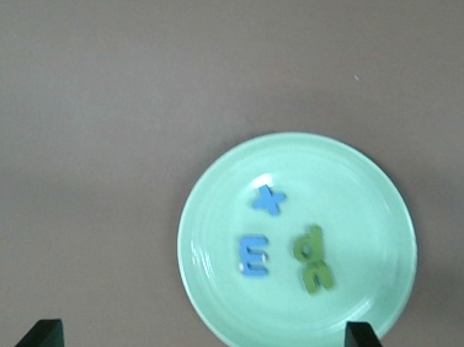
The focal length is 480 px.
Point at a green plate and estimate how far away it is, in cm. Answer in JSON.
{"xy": [283, 325], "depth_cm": 42.8}
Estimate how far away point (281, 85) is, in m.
0.43
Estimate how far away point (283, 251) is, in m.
0.43
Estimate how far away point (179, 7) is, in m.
0.44
